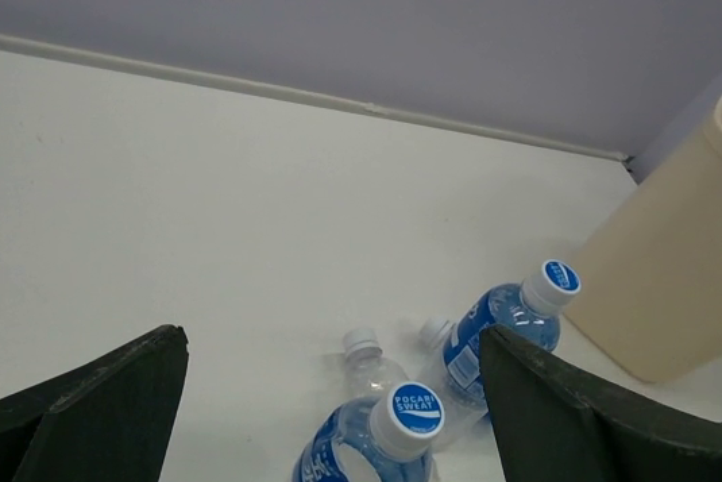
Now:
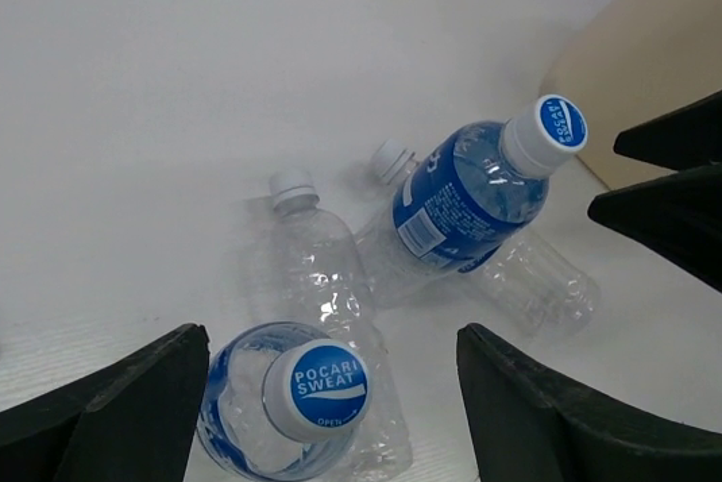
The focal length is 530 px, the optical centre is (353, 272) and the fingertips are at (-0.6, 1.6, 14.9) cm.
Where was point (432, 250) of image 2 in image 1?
[476, 380]
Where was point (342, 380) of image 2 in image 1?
[425, 405]
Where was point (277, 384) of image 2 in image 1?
[383, 405]
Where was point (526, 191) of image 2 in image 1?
[544, 328]
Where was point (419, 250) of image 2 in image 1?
[465, 381]
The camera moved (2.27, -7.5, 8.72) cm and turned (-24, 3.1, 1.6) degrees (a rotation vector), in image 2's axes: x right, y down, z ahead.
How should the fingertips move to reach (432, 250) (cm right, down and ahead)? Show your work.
Same point in image 1: (476, 380)
Lens distortion: small
With the camera's turn undone = (476, 380) rotated by (24, -3.1, -1.6) degrees = (446, 152)
Disparity in y = 152 - 250 = -98 px
Pixels from centre = 152 - 272 = -120 px
Depth = (focal length * move down - pixels from centre * move ahead) / disparity = (530 * (-7.5) - (-120) * 8.72) / (-98) = (-3975 - (-1046.4)) / (-98) = -2928.6 / (-98) = 29.9 cm
Right of the camera = (x - centre x) * depth / focal length = (432 - 353) * 29.9 / 530 = 4.5 cm
Down from the camera = (y - centre y) * depth / focal length = (250 - 272) * 29.9 / 530 = -1.2 cm
From the fingertips = (right, down, depth) - fingertips = (4.5, -1.2, 29.9) - (-0.6, 1.6, 14.9) = (5.1, -2.8, 15.0) cm
Between the fingers? no
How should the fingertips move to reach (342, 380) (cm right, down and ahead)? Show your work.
Same point in image 1: (425, 405)
Lens distortion: small
With the camera's turn undone = (425, 405) rotated by (24, -3.1, -1.6) degrees = (395, 178)
Disparity in y = 178 - 380 = -202 px
Pixels from centre = 178 - 272 = -94 px
Depth = (focal length * move down - pixels from centre * move ahead) / disparity = (530 * (-7.5) - (-94) * 8.72) / (-202) = (-3975 - (-819.68)) / (-202) = -3155.32 / (-202) = 15.6 cm
Right of the camera = (x - centre x) * depth / focal length = (342 - 353) * 15.6 / 530 = -0.3 cm
Down from the camera = (y - centre y) * depth / focal length = (380 - 272) * 15.6 / 530 = 3.2 cm
From the fingertips = (right, down, depth) - fingertips = (-0.3, 3.2, 15.6) - (-0.6, 1.6, 14.9) = (0.3, 1.6, 0.7) cm
Between the fingers? maybe
